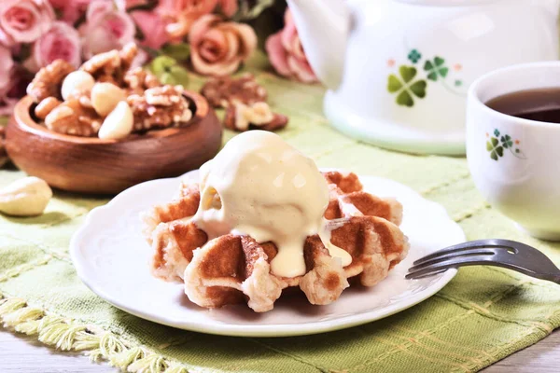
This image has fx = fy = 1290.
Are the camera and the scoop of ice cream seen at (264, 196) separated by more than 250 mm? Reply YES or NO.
YES
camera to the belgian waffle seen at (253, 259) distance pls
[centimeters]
53.5 cm
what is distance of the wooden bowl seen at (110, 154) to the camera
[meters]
0.655 m
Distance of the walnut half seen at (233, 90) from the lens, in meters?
0.799 m
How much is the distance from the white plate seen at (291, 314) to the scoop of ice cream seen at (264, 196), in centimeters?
5.1 cm
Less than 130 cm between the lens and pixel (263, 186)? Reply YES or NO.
YES
